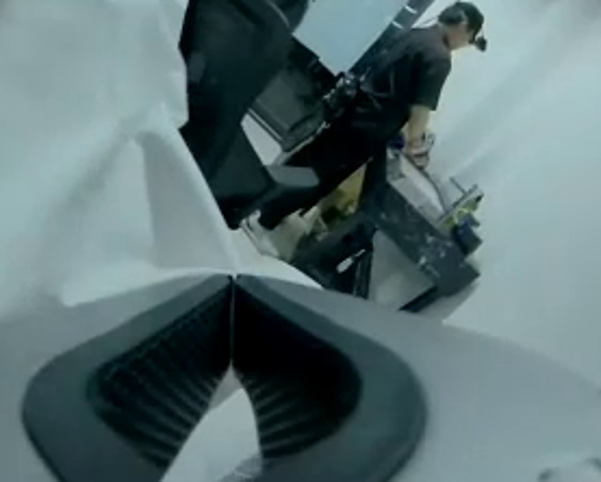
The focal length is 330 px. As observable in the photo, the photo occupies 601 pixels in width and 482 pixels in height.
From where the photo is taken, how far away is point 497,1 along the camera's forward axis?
5.499 feet

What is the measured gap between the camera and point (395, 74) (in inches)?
53.80

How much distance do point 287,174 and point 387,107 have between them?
748mm

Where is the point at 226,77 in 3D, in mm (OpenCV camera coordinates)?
(-168, -378, 688)

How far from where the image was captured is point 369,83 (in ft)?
4.728

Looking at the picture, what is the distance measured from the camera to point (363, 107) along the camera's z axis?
1462mm

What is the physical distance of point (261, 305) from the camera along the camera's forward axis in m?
0.103

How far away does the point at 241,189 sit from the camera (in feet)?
3.538

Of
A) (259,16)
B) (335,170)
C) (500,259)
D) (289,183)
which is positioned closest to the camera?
(259,16)

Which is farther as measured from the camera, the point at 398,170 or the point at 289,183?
the point at 398,170

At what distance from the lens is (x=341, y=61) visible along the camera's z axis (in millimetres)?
2426

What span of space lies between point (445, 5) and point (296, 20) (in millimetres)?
1881

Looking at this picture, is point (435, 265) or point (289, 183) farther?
point (435, 265)

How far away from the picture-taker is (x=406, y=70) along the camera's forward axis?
1.339 meters

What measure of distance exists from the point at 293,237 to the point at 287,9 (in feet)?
5.323

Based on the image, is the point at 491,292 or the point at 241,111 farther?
the point at 491,292

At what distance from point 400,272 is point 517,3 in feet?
6.166

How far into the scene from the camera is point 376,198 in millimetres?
1151

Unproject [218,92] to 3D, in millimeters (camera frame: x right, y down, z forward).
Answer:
(-199, -357, 727)

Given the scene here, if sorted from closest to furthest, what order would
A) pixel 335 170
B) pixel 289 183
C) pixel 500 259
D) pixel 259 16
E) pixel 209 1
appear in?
pixel 259 16
pixel 209 1
pixel 289 183
pixel 500 259
pixel 335 170

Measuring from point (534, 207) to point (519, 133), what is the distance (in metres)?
0.618

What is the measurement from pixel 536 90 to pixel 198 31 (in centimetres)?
187.3

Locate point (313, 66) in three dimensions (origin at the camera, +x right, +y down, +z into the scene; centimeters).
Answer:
(15.5, -145.8, 254.0)
